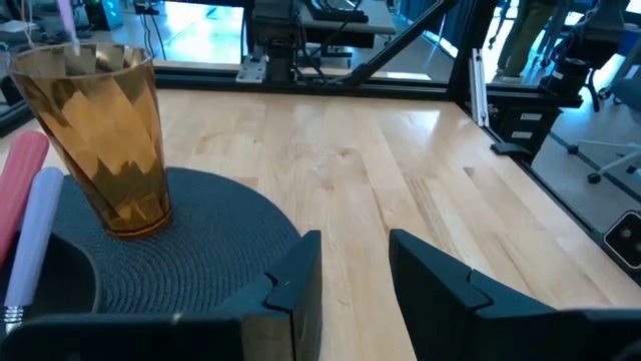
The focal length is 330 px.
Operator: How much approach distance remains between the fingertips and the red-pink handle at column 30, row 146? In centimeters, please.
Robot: Approx. 11.1 centimeters.
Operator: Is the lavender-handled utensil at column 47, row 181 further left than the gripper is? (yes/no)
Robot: yes
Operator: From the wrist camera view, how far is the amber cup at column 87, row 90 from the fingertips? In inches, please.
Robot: Around 8.5 inches to the amber cup at column 87, row 90.
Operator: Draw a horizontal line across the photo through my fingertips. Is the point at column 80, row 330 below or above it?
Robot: In the photo, the point at column 80, row 330 is below the fingertips.
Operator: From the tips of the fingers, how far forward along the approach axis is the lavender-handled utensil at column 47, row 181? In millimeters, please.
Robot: 96 millimeters more.
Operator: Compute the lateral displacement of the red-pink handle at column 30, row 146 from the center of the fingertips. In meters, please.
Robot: Maybe 0.204 meters to the left.
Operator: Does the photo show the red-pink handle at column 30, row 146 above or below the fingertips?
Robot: The red-pink handle at column 30, row 146 appears above the fingertips in the photo.
